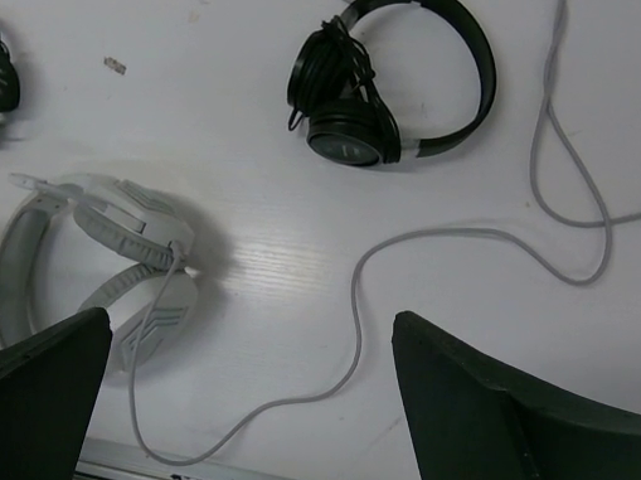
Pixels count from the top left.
**If the headphones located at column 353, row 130 and the pale ear cup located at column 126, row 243 were swept leftward together in the camera's view, which of the headphones or the pale ear cup would be at the back, liable to be bumped from behind? Return JSON.**
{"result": "the headphones"}

**From the camera's perspective, should a hand pushing the pale ear cup sideways toward the gripper start on its right or left side? Return JSON.**
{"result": "left"}

